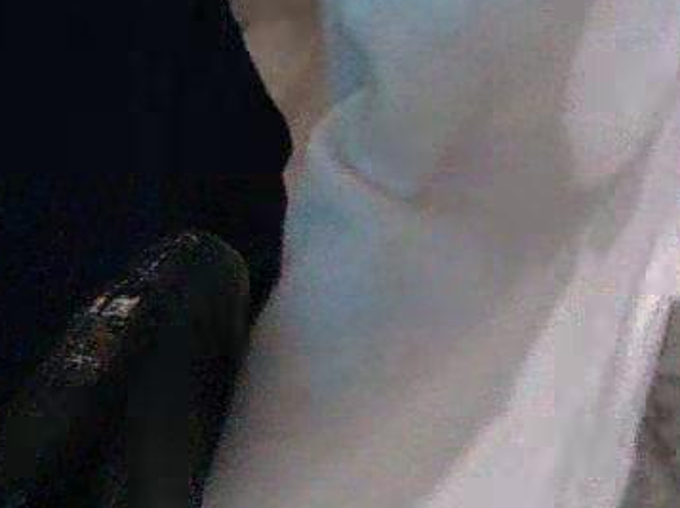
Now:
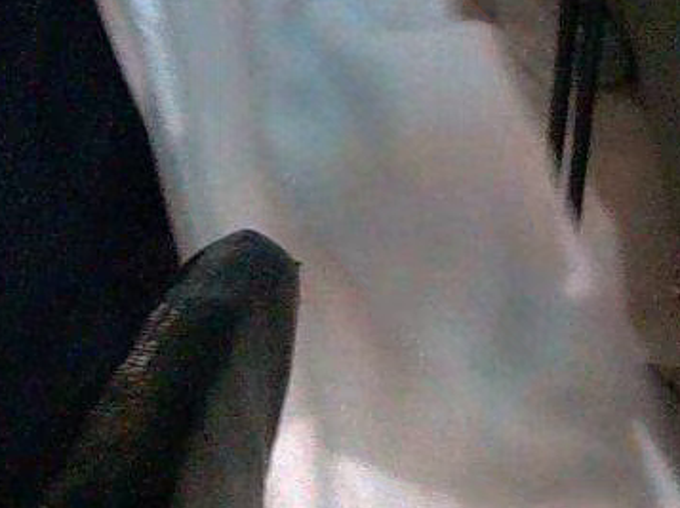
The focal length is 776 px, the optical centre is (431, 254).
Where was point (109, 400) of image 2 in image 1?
on the gripper
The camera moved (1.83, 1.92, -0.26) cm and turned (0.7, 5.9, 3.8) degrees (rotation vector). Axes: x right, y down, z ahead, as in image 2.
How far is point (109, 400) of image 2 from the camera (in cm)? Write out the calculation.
Match in image 1: it moves with the camera, so can't triangulate
Depth by eye ≈ 6.5 cm
